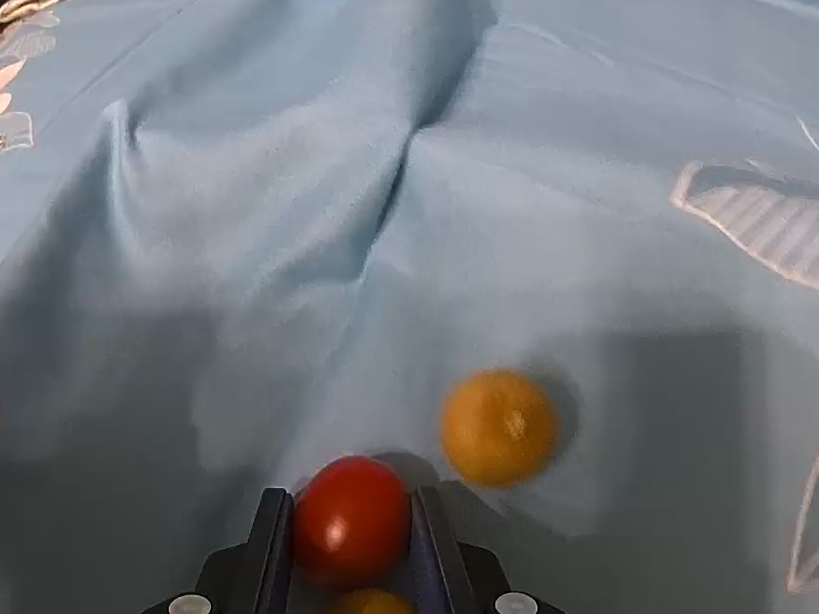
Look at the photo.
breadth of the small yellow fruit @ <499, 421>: 2.5 cm
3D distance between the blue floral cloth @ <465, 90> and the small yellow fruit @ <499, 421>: 13.2 cm
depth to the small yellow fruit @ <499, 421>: 11.3 cm
